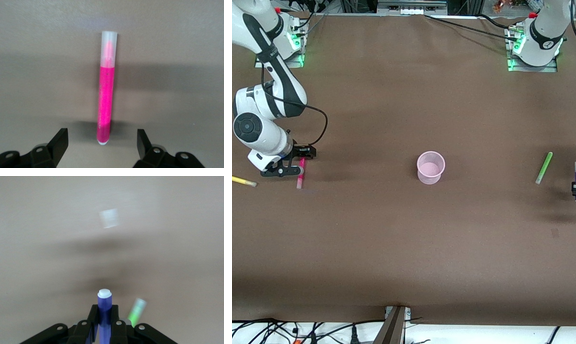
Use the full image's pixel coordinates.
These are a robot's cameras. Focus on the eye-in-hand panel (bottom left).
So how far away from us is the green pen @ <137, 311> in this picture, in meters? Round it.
0.29m
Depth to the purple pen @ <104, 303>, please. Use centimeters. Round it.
15cm
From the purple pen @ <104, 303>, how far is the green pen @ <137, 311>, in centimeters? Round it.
17cm
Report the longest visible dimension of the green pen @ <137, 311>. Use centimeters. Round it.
6cm
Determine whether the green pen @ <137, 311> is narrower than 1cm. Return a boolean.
False
